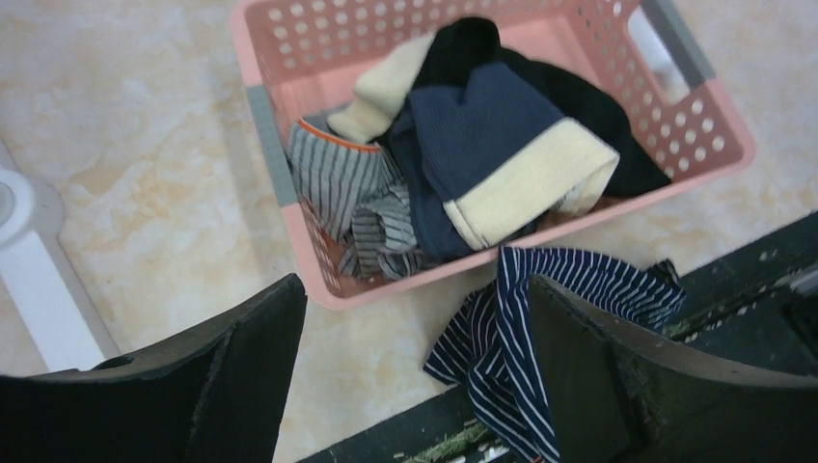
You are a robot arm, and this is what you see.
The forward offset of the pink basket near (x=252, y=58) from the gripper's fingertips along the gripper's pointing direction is 16.1cm.
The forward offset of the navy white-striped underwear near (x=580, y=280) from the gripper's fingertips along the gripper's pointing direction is 6.3cm.
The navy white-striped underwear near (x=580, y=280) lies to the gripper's right.
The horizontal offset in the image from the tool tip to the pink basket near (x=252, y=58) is 10.0cm left.
